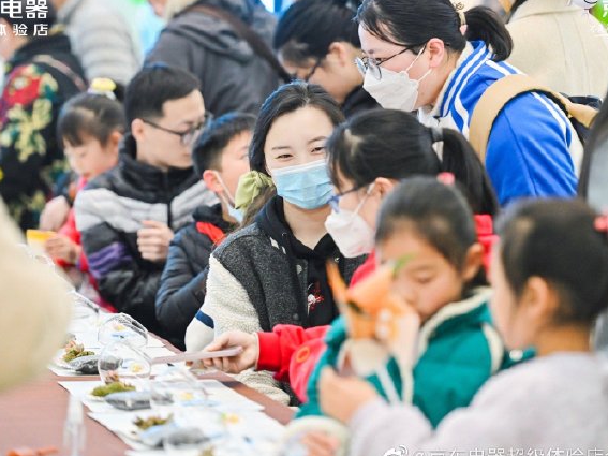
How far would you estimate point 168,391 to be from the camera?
4191 millimetres

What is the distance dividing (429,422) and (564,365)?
444 mm

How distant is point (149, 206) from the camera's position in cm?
712

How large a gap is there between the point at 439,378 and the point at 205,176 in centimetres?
334

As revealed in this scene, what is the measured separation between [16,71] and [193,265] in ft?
9.26

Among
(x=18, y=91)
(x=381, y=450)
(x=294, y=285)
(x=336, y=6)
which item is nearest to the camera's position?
(x=381, y=450)

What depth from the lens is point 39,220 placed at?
30.1 ft

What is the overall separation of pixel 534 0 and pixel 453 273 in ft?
9.37

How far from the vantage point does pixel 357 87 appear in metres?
7.20

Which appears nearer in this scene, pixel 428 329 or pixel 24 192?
pixel 428 329

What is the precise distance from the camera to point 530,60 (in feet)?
19.7

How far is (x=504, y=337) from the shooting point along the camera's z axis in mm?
2934

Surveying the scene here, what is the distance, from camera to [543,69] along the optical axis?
5.99 metres

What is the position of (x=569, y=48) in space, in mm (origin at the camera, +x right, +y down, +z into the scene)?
(757, -510, 5954)

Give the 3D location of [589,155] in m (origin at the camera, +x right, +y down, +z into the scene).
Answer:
(0.52, -0.13, 3.79)

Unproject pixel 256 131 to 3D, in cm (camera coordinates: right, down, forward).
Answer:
(-12, -24, 516)

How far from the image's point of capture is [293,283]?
4873 mm

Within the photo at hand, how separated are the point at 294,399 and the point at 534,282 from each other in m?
1.95

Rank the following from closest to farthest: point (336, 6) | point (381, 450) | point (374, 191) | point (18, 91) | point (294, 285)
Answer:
point (381, 450)
point (374, 191)
point (294, 285)
point (336, 6)
point (18, 91)

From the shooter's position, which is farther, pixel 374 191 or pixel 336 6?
pixel 336 6

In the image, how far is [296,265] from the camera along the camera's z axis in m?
4.88

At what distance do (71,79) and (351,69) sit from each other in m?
2.21

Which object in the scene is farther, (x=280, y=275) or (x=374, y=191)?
(x=280, y=275)
